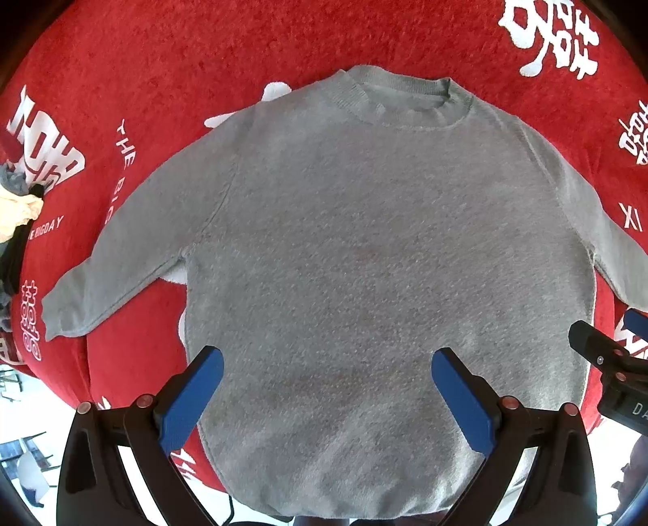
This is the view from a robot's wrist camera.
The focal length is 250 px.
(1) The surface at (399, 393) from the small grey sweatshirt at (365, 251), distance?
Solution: I get 4 inches.
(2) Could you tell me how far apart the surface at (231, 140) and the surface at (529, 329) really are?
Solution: Straight line: 13 inches.
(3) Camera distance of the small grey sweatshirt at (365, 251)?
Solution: It's 7 inches away.
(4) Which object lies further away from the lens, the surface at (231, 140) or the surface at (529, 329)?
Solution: The surface at (231, 140) is farther.
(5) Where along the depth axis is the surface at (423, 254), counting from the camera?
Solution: Close to 7 inches.
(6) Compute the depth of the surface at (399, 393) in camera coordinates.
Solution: Looks like 6 inches.
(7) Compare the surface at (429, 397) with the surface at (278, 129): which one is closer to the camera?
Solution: The surface at (429, 397), by the look of it.
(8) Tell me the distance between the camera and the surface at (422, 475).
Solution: Maybe 5 inches.
